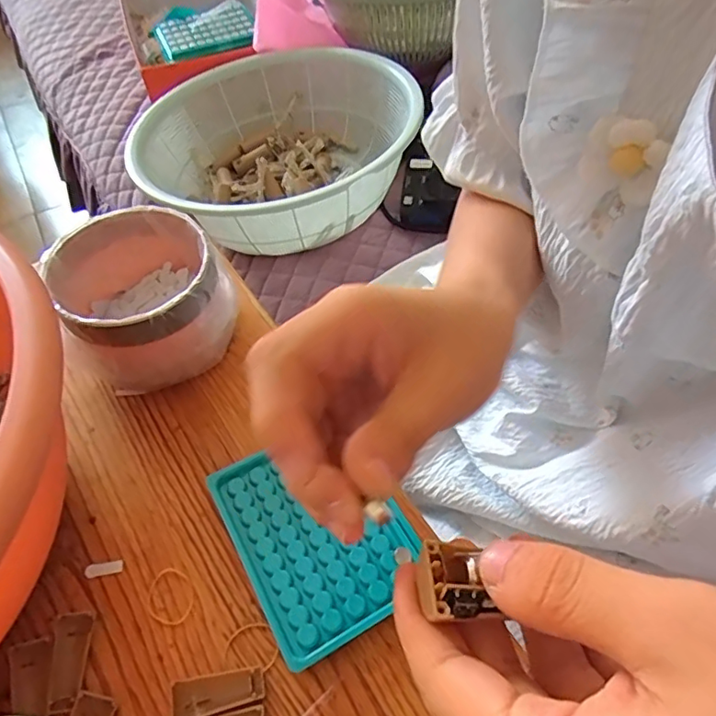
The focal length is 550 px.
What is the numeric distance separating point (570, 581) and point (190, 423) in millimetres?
331

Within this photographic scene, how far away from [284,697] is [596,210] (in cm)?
30.2

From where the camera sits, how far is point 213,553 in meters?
0.352

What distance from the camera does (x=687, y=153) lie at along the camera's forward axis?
0.191 metres

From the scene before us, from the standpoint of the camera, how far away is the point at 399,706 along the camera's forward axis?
30.2 centimetres

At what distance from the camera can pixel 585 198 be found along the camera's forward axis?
0.250 m

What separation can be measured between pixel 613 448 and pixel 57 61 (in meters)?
1.065

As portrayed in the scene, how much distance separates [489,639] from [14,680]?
29.9 cm

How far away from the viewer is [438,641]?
0.136 metres

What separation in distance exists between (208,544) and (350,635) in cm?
10.9

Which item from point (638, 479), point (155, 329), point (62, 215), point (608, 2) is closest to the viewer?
point (608, 2)

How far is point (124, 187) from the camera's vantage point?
74.8cm

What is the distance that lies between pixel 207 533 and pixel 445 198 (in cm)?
42.4

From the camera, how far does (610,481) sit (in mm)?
291

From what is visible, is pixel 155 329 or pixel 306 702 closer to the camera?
pixel 306 702

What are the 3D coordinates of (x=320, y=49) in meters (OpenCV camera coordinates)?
(-0.049, -0.402, 0.718)

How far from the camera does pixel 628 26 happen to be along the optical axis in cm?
21.0

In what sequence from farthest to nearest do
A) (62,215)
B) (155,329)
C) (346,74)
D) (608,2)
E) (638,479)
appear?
(62,215) → (346,74) → (155,329) → (638,479) → (608,2)

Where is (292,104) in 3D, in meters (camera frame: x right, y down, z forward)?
(-0.086, -0.334, 0.725)

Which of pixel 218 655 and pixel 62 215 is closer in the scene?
pixel 218 655

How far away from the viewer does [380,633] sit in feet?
1.054

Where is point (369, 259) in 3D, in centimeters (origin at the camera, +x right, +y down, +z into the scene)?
(1.3, -11.1, 61.9)

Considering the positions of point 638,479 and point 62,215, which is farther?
point 62,215
